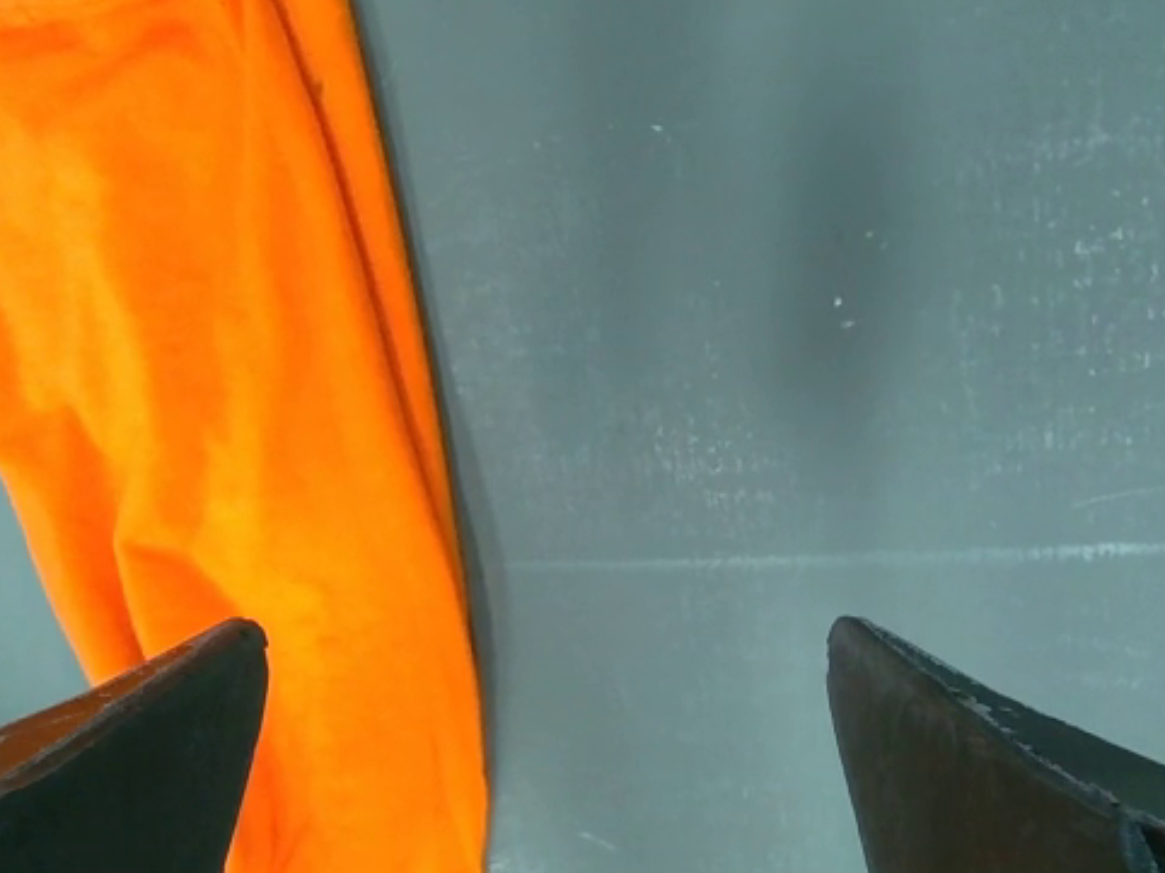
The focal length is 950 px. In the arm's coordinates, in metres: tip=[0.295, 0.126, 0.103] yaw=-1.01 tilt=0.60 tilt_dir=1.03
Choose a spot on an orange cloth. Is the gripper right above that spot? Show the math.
Orange cloth: pixel (93, 139)
Spot straight below the gripper: (657, 472)
Error right in the picture: about -0.132 m
Error up in the picture: about 0.076 m
Picture right, in the arm's axes = (cos(yaw), sin(yaw)) = (cos(-1.01), sin(-1.01)) = (0.532, -0.847)
Picture up, in the arm's axes = (-sin(yaw), cos(yaw)) = (0.847, 0.532)
Move = error right * picture right + error up * picture up = -0.132 * (0.532, -0.847) + 0.076 * (0.847, 0.532) = (-0.006, 0.152) m
Target = tip + move = (0.295, 0.126) + (-0.006, 0.152) = (0.289, 0.278) m
Length of the move = sqrt((-0.006)^2 + 0.152^2) = 0.152 m
Lined up (within 0.02 m)? 0.152 >= 0.02, so no
